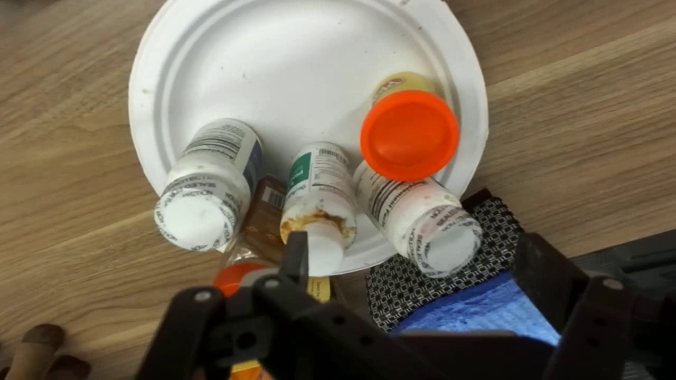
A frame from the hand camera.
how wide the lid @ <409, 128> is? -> About 5.1 centimeters.
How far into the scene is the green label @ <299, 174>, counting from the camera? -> 22.8 centimeters.
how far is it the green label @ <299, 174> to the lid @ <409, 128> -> ~7.0 centimeters
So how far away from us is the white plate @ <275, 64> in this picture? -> 23.4 centimeters, roughly.
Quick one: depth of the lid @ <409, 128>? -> Around 20.3 centimeters.
